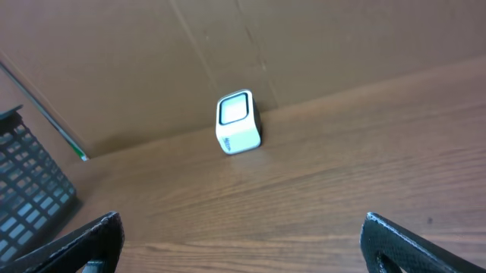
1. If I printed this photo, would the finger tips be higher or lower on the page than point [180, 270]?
higher
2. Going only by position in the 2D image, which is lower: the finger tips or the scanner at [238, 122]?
the finger tips
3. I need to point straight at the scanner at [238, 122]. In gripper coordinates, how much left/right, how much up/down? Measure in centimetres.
left by 1 cm; down by 12 cm
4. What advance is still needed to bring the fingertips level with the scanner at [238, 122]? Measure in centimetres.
41 cm
